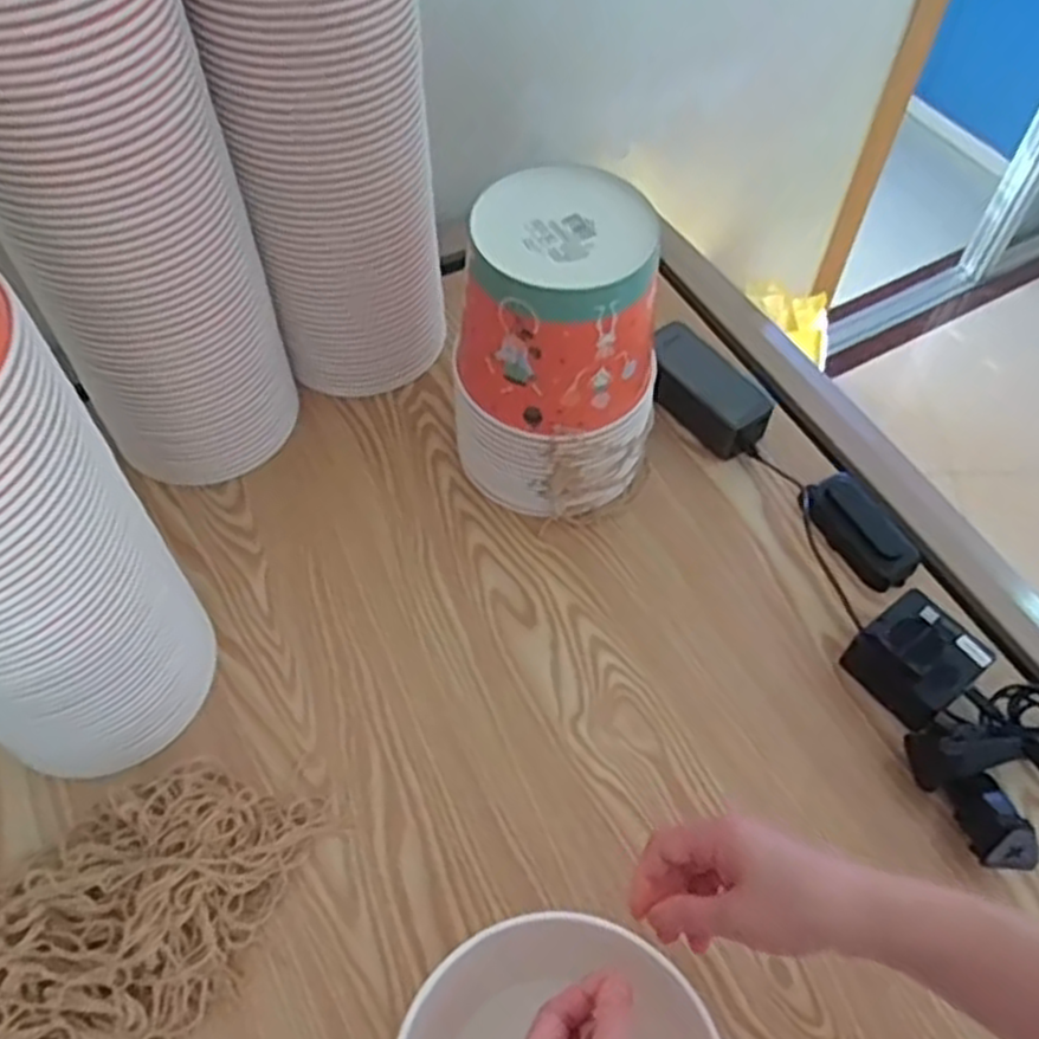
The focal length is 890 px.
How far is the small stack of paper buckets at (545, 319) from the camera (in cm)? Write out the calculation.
Endpoints: (563, 165), (549, 517)
Physical span ~ 27.8 cm
Span in the image = sqrt((563 - 549)**2 + (517 - 165)**2) = 352 px
Distance = focal length * physical span / span in the image = 890 * 27.8 / 352 = 70.3 cm
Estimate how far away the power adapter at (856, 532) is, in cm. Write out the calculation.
Endpoints: (821, 480), (901, 585)
Physical span ~ 11.2 cm
Span in the image = sqrt((901 - 821)**2 + (585 - 480)**2) = 132 px
Distance = focal length * physical span / span in the image = 890 * 11.2 / 132 = 75.5 cm
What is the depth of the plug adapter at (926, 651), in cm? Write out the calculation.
Endpoints: (875, 618), (958, 698)
Physical span ~ 8.7 cm
Span in the image = sqrt((958 - 875)**2 + (698 - 618)**2) = 115 px
Distance = focal length * physical span / span in the image = 890 * 8.7 / 115 = 67.3 cm
